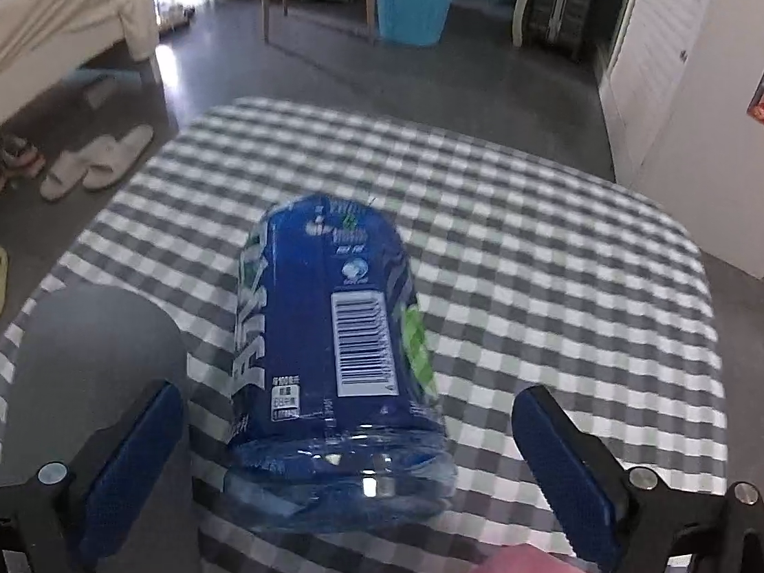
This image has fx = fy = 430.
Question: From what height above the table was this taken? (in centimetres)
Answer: It's 17.0 cm up.

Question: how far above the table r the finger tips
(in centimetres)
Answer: I'd estimate 4.6 cm.

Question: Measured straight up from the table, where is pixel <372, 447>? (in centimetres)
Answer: Its height is 6.3 cm.

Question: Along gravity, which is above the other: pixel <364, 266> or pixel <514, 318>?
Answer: It's pixel <364, 266>.

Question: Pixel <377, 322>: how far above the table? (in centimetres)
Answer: Its height is 6.3 cm.

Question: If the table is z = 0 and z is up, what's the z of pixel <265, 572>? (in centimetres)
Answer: Its height is 0.0 cm.

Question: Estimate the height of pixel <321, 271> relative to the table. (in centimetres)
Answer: It's 6.4 cm up.

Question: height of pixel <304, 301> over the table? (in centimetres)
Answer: It's 6.4 cm up.

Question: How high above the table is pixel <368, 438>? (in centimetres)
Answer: It's 6.4 cm up.

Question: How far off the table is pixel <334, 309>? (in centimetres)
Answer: Its height is 6.4 cm.

